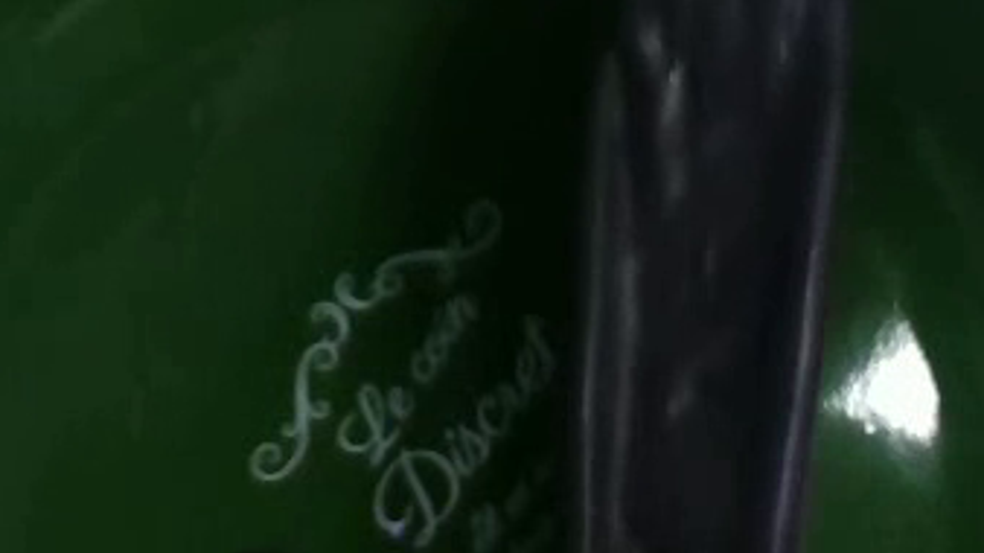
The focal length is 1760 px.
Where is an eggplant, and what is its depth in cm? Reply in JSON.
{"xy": [708, 365], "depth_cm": 22.8}
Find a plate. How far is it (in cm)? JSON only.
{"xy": [56, 333], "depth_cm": 25.5}
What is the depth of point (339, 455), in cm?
25.8
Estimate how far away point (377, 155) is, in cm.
26.5
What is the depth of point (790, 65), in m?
0.233
